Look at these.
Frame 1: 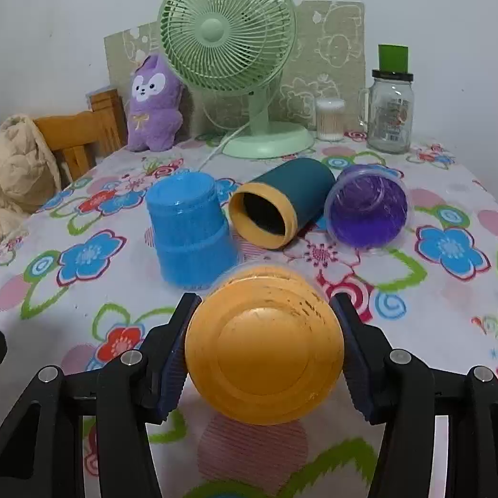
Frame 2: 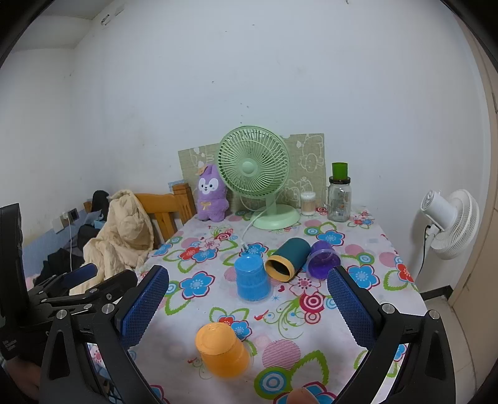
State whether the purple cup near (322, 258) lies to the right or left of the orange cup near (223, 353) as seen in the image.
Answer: right
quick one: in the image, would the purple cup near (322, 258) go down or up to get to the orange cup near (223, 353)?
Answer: down
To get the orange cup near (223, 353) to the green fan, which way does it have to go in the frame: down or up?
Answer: up
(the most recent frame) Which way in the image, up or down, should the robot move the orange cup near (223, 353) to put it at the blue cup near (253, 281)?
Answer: up
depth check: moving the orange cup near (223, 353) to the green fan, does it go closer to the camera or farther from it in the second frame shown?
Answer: farther
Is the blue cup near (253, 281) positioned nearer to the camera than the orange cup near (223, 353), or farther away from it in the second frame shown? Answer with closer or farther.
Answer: farther
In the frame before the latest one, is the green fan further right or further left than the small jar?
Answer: left
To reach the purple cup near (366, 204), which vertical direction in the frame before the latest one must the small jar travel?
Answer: down
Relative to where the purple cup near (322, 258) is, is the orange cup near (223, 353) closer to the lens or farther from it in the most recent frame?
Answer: closer
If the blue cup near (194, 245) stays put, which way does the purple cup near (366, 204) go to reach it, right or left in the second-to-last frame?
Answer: left
